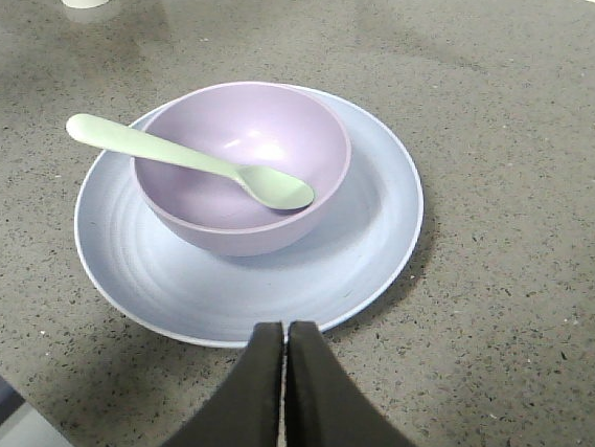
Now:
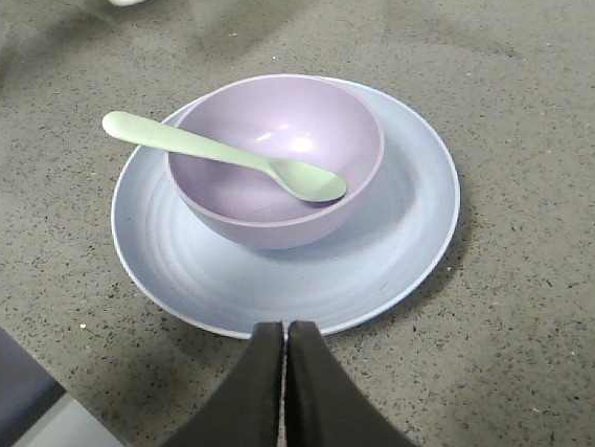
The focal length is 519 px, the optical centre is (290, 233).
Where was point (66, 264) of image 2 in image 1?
[26, 268]
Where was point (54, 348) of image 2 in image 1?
[12, 354]
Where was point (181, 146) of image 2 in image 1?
[147, 151]
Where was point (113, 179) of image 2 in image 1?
[78, 182]
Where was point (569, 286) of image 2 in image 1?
[526, 295]
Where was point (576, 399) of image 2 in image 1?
[532, 405]
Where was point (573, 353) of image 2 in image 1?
[529, 360]
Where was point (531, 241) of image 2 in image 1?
[491, 251]
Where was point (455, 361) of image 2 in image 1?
[416, 368]
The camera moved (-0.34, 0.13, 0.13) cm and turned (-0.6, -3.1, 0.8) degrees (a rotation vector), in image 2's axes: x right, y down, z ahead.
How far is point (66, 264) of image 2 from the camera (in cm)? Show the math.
Same point in image 1: (26, 268)
Lens distortion: small
Without the rotation = (26, 268) rotated by (0.6, 3.1, -0.8) degrees = (61, 265)
Parallax in x = 61 - 66 = -5 px, too small to triangulate
Depth: about 36.5 cm
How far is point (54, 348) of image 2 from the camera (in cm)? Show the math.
Same point in image 1: (12, 354)
Lens distortion: small
Without the rotation = (12, 354) rotated by (0.6, 3.1, -0.8) degrees = (49, 349)
Parallax in x = 49 - 54 = -5 px, too small to triangulate
Depth: about 32.6 cm
